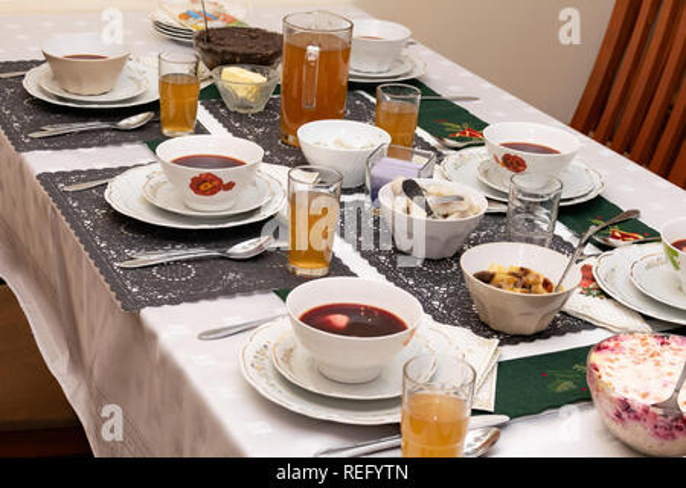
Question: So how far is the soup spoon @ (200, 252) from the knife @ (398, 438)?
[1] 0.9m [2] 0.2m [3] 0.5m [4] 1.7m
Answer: [3] 0.5m

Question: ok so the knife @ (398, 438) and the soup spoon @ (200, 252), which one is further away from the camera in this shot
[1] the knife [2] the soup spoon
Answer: [2] the soup spoon

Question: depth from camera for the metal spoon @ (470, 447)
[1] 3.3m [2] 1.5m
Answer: [2] 1.5m

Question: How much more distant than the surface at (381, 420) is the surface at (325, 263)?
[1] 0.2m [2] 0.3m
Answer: [2] 0.3m

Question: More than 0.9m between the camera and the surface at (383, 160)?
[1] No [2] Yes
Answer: [2] Yes

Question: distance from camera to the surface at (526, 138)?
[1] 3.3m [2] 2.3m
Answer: [2] 2.3m

